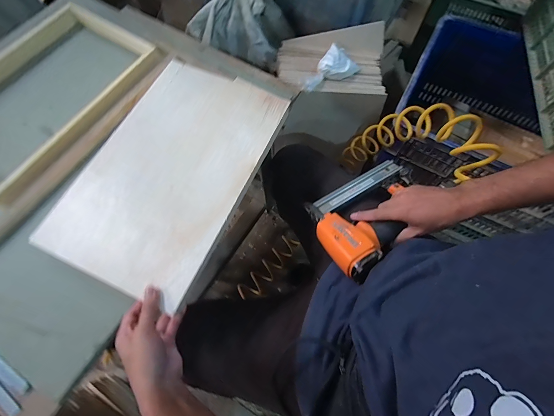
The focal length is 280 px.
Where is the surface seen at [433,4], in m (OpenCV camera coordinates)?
(0.544, -0.706, 0.966)

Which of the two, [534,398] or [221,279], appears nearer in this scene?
[534,398]

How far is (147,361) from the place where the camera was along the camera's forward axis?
321mm

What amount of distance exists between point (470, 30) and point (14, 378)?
1.218 m

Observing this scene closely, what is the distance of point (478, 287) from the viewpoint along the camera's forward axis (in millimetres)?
255

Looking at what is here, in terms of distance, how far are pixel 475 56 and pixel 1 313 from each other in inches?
48.70

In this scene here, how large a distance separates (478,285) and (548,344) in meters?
0.076

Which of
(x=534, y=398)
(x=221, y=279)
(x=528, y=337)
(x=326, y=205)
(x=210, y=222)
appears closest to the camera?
(x=534, y=398)

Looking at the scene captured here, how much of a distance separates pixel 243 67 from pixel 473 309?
22.13 inches

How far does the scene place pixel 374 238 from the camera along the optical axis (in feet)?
1.417

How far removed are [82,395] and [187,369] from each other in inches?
12.30

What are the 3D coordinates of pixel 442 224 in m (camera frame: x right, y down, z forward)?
(0.242, 0.025, 0.407)

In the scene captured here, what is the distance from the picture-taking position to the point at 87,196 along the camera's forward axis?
0.429m

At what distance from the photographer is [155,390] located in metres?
0.306

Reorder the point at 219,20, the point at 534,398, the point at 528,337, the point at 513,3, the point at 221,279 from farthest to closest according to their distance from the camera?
the point at 513,3
the point at 221,279
the point at 219,20
the point at 528,337
the point at 534,398

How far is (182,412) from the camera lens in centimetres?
30.7

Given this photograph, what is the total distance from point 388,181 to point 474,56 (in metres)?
0.640

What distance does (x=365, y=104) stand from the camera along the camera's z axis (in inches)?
26.87

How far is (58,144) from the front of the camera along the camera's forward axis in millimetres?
462

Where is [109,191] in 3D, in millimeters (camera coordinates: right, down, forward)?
(-260, -26, 432)

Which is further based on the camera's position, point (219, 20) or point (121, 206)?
point (219, 20)

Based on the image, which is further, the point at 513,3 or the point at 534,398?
the point at 513,3

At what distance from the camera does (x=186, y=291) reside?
1.240 feet
